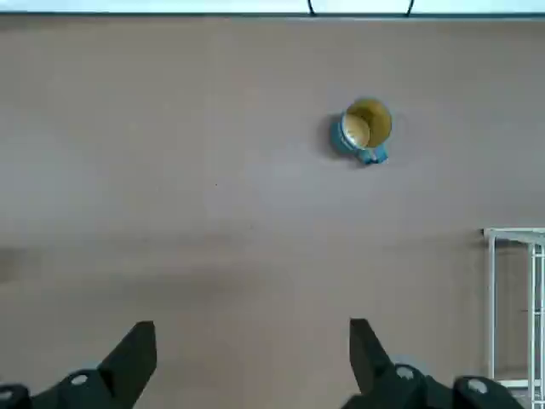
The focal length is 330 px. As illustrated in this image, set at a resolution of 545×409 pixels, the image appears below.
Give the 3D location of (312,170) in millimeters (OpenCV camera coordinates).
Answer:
(70, -63, 591)

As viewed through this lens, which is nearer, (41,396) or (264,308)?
(41,396)

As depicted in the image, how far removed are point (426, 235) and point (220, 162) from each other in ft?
1.305

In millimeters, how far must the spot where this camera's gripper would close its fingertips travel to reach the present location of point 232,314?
464

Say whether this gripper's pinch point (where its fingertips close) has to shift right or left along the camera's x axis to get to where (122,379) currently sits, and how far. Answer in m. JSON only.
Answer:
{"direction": "left", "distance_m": 0.042}

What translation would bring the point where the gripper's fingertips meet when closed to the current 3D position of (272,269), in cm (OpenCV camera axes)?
(0.7, 6.0, 43.8)

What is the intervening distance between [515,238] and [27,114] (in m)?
0.874

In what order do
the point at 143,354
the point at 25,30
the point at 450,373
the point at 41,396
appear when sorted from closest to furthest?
the point at 41,396, the point at 143,354, the point at 25,30, the point at 450,373

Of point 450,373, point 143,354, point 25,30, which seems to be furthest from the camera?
point 450,373

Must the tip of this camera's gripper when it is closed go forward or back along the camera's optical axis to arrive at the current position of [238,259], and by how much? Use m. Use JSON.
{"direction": "forward", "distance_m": 0.434}

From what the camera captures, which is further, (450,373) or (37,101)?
(450,373)

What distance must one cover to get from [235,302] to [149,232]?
0.646ft

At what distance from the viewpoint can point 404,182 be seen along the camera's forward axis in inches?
23.58

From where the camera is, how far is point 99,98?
0.570 meters

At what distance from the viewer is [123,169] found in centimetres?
57.6

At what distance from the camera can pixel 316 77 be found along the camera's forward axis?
1.922ft

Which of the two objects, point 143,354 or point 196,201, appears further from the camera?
point 196,201

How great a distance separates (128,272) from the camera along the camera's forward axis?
1.910 feet

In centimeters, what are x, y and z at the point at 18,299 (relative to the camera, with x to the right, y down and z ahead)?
(-45.0, 16.5, 57.6)

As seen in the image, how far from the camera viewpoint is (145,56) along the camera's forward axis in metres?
0.571

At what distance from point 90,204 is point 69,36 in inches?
11.54

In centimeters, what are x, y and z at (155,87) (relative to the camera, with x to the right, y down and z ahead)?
(-20.7, -20.7, 57.4)

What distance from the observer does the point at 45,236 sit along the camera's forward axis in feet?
1.885

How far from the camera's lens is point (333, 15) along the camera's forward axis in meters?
0.583

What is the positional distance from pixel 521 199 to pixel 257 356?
56.9cm

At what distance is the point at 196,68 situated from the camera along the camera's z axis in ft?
1.890

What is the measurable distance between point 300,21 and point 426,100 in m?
0.268
